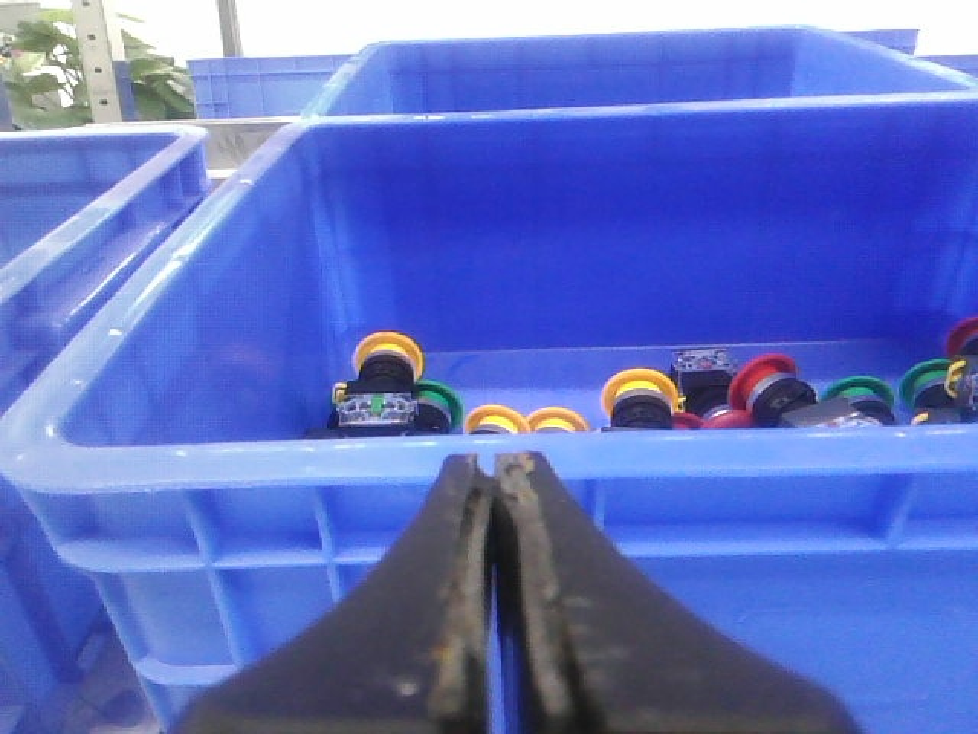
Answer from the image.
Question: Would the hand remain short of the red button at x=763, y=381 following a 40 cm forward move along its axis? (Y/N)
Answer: N

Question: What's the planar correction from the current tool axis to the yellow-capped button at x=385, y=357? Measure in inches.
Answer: It's 2 in left and 3 in down in the gripper's frame.

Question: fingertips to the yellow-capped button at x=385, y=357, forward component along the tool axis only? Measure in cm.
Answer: Roughly 27 cm.

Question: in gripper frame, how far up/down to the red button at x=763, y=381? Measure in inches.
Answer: For the arm to point straight at the red button at x=763, y=381, its up/down shift in gripper coordinates is 3 in down.

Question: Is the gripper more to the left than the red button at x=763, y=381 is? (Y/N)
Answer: Y

